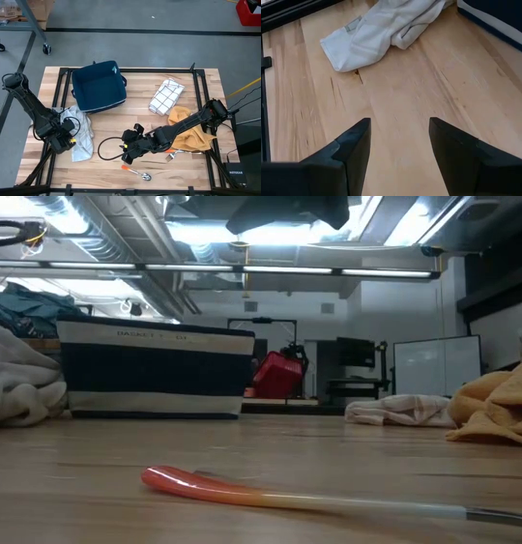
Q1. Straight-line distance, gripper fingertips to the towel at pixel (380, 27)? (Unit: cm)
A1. Roughly 25.1 centimetres.

